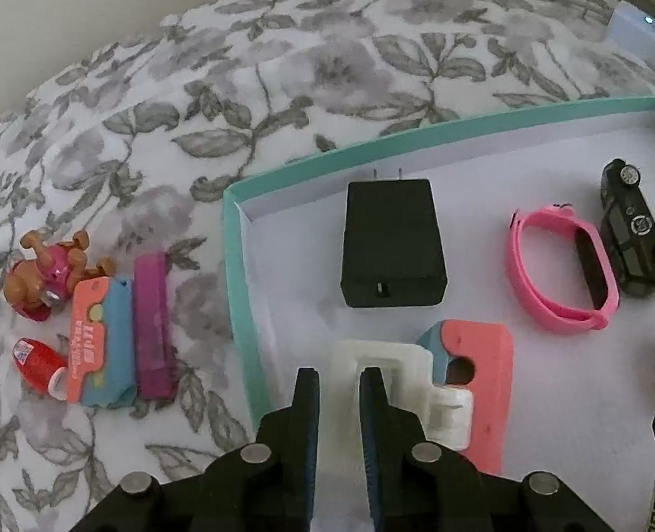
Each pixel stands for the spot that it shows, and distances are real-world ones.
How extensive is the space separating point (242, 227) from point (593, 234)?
17.1 cm

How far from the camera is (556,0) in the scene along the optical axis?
0.836 feet

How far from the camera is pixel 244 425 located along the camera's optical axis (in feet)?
0.538

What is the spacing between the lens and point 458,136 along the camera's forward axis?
0.179 meters

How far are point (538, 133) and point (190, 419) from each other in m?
0.240

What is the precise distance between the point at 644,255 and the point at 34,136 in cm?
49.3

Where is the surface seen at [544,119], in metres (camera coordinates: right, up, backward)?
(0.118, 0.082, -0.176)

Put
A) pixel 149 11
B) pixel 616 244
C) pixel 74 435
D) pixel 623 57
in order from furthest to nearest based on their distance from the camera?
pixel 149 11 > pixel 623 57 > pixel 74 435 > pixel 616 244

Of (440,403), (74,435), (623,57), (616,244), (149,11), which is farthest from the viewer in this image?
(149,11)

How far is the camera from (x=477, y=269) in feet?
0.559

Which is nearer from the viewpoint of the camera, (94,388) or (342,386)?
(342,386)

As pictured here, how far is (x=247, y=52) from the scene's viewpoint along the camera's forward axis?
0.266 metres

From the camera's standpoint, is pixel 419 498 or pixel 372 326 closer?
pixel 419 498

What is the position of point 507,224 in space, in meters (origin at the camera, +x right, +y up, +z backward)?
(0.089, 0.021, -0.177)

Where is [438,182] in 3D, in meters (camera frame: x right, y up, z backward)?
(0.057, 0.044, -0.191)

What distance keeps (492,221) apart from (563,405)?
0.095 metres

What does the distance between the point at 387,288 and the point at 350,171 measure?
0.215ft

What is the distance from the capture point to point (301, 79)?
0.237m

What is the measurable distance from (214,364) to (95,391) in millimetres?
67

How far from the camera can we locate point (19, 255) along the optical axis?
23.5 cm

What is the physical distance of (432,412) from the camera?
4.74 inches

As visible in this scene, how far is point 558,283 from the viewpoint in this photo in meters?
0.160
